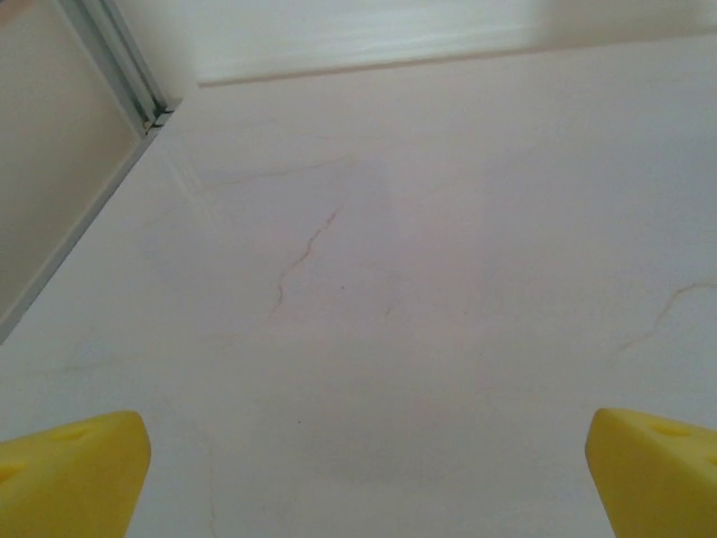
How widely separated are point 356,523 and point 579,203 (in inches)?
9.01

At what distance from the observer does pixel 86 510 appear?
7.6 cm

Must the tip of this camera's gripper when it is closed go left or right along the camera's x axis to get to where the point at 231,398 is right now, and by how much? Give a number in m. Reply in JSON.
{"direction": "left", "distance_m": 0.068}

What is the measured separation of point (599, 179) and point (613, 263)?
0.075 meters

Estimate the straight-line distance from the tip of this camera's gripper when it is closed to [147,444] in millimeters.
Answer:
48

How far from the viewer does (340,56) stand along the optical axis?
1.531 ft

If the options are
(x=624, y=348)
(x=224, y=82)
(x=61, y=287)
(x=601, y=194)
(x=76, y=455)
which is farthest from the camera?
(x=224, y=82)

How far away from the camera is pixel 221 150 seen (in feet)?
1.305

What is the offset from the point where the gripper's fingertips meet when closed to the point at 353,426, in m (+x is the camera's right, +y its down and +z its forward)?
(-0.004, 0.040, 0.115)

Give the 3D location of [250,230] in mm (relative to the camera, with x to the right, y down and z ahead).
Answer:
(-78, -27, 318)

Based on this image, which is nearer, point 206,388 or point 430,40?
point 206,388

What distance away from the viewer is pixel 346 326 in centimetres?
24.8

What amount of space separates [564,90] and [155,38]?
1.391 ft

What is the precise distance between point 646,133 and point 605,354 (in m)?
0.196

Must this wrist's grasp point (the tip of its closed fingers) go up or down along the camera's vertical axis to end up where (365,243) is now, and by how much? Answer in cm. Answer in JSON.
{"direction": "up", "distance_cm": 5.1}

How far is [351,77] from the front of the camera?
1.481 feet

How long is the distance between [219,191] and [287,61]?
0.680 ft

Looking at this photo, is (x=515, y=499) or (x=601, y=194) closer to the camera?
(x=515, y=499)

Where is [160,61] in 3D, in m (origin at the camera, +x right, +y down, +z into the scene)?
(-0.226, -0.236, 0.497)

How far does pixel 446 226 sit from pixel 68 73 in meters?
0.404

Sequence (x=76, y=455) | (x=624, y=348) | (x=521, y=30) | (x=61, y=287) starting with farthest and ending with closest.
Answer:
1. (x=521, y=30)
2. (x=61, y=287)
3. (x=624, y=348)
4. (x=76, y=455)

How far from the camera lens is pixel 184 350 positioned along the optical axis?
0.255 metres

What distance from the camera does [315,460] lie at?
0.201 m

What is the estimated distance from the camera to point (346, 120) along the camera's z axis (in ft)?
1.303

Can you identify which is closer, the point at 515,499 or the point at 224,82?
the point at 515,499

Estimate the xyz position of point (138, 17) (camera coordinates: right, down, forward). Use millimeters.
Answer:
(-235, -267, 464)

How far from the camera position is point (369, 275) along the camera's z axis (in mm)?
270
